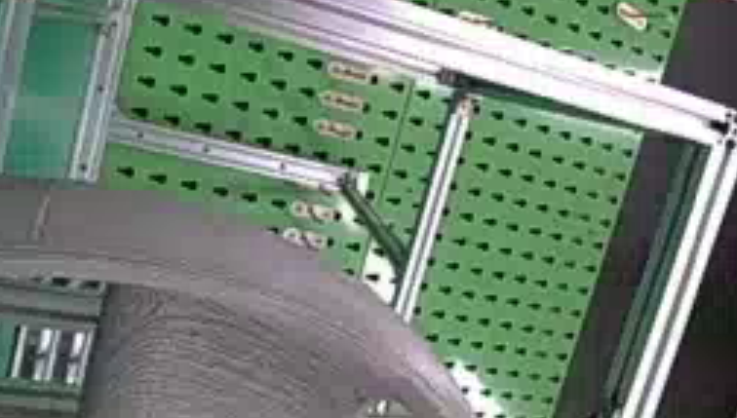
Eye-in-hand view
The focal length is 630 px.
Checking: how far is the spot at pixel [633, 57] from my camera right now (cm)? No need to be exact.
118 cm
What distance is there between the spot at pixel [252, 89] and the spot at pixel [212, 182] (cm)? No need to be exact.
17 cm
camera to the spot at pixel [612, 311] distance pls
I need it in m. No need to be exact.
1.41 m
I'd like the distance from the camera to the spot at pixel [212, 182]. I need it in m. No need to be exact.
1.09 m
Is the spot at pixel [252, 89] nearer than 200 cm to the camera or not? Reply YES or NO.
YES
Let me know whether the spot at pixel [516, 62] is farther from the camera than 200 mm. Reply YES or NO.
YES
